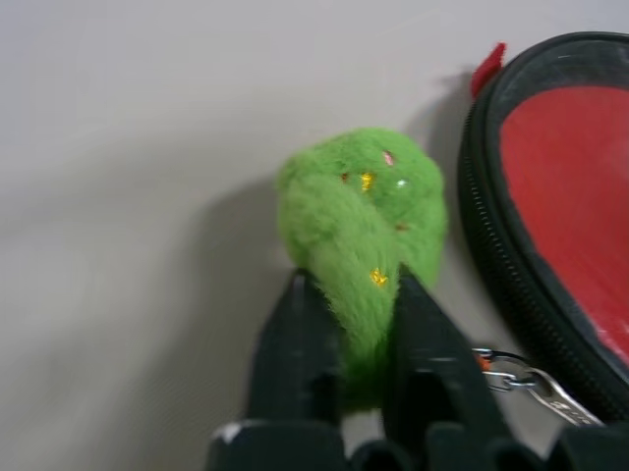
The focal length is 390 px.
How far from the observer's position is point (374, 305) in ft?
0.223

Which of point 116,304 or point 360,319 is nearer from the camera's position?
point 360,319

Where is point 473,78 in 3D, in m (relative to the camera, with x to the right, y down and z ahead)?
(0.069, -0.069, 0.166)

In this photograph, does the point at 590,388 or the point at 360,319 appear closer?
the point at 360,319

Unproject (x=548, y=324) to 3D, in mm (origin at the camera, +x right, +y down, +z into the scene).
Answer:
(61, 23, 99)

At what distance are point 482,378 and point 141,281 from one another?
0.281ft

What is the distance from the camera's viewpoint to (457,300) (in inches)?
4.60

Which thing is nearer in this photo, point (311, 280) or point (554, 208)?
point (311, 280)

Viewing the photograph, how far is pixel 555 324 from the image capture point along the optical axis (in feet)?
0.323

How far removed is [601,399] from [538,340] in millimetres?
19

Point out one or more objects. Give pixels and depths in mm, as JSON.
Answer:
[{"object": "small metal clasp", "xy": [517, 375], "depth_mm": 107}, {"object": "fuzzy green ball", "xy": [365, 207], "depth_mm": 87}]

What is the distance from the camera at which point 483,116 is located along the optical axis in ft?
0.430

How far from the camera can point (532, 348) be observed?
10.6 centimetres

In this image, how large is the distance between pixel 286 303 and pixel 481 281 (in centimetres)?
7.6

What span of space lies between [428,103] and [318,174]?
0.089 m

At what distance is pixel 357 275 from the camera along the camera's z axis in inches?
2.75

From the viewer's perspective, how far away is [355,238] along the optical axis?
75mm

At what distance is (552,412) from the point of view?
4.12 inches
